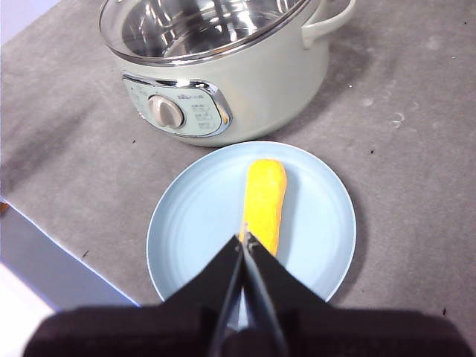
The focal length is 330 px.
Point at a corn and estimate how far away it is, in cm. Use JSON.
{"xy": [266, 202], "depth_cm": 32.2}
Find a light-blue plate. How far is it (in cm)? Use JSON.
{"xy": [193, 223], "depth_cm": 35.7}
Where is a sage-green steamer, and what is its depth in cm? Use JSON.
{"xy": [253, 82], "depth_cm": 31.9}
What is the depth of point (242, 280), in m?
0.12
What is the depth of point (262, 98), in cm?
33.6
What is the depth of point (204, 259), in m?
0.33
